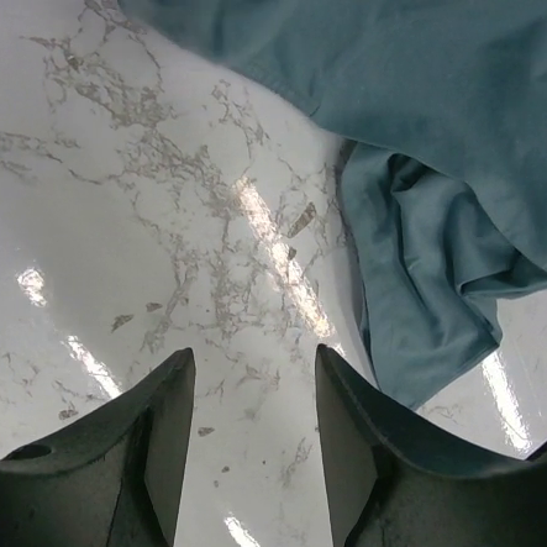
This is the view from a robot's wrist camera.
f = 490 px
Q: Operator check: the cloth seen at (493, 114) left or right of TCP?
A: right
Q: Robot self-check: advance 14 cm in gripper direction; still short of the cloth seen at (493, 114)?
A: yes
